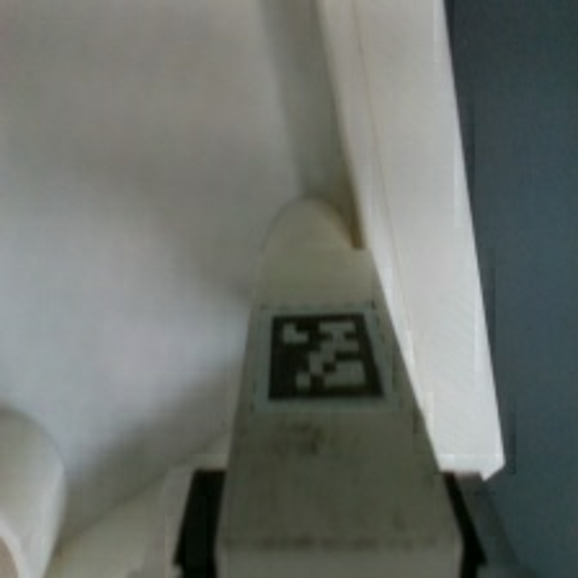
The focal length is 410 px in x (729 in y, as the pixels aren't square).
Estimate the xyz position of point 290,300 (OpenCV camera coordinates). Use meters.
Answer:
(-0.001, 0.002, 0.084)

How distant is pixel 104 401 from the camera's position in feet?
0.467

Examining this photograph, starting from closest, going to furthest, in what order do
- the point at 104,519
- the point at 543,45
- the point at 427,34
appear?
the point at 427,34 < the point at 543,45 < the point at 104,519

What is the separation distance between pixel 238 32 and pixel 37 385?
97 mm

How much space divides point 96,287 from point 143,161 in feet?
0.097

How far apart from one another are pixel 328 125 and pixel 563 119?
0.251ft

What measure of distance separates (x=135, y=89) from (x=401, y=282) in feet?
0.274

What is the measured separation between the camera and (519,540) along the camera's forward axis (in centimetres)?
16.5

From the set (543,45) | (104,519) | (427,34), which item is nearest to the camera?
(427,34)

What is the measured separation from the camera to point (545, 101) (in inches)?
5.12

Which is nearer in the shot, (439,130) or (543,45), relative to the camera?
(439,130)

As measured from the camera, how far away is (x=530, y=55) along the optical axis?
0.127m

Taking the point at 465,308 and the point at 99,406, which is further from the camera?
the point at 99,406

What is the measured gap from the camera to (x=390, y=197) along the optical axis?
0.104 m

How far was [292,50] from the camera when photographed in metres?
0.120

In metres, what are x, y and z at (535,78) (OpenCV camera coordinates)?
(0.076, -0.036, 0.129)

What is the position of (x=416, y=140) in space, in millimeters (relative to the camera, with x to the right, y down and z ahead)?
(31, -20, 102)

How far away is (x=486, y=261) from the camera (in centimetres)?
14.0

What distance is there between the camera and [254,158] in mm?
126

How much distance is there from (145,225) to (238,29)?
4.6cm

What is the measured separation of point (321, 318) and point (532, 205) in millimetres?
95

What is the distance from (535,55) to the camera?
0.127 meters
